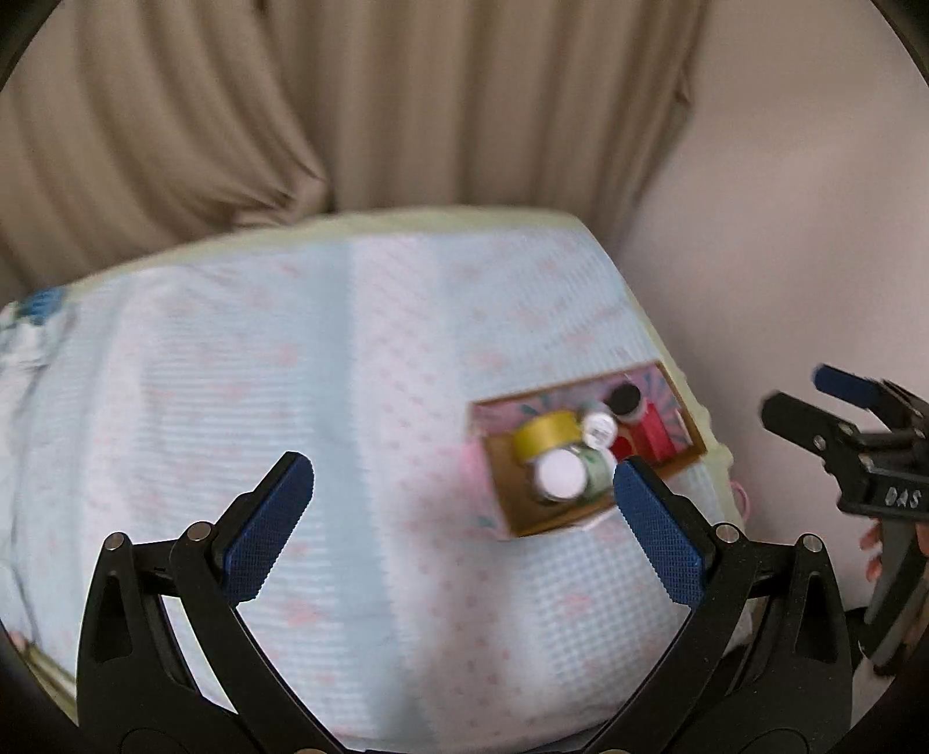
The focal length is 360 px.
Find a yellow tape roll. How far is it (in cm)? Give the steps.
Position in the image: (553, 430)
Edges: (513, 447), (577, 422)
Size in pixels = √((577 − 513)² + (447 − 422)²) = 69 px
Physical size ≈ 9.1 cm
Distance from the camera = focal length × physical size ÷ size in pixels = 360 × 9.1 ÷ 69 = 47.5 cm
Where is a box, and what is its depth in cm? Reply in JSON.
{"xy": [508, 519], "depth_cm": 36.3}
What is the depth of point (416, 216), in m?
0.808
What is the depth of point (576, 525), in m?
0.375
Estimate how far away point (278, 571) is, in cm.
35.6
